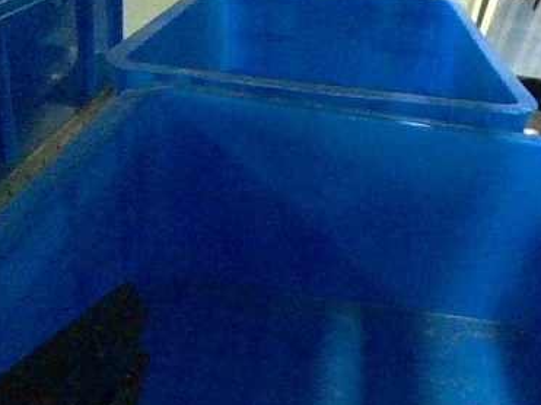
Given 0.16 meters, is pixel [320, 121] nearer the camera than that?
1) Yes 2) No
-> 2)
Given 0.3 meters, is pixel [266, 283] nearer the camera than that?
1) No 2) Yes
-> 1)
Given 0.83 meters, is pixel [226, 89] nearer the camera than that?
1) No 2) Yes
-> 2)
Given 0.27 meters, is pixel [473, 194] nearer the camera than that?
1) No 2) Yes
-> 1)
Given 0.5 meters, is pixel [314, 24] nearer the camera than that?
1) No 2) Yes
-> 1)
